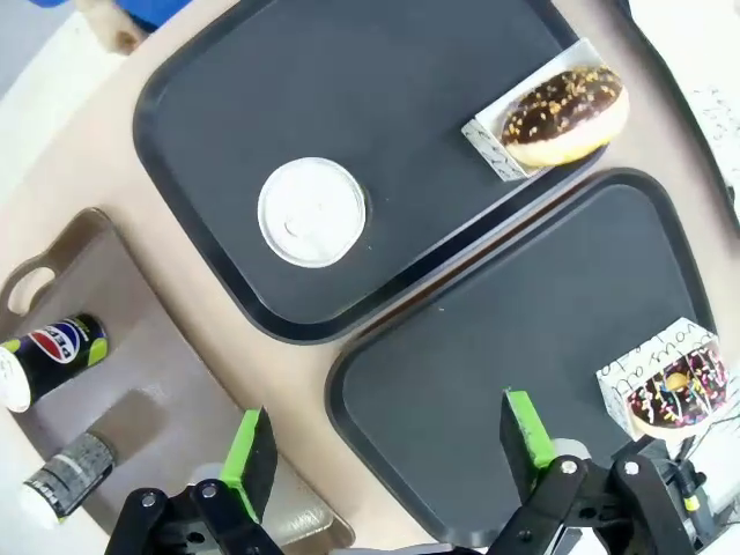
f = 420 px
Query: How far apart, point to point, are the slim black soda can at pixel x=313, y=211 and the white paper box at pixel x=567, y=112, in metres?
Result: 0.152 metres.
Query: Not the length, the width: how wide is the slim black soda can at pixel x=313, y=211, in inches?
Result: 2.0 inches.
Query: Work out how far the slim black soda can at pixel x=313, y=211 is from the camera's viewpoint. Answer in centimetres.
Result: 19.4 centimetres.
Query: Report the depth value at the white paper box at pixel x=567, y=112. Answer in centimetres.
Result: 20.6 centimetres.
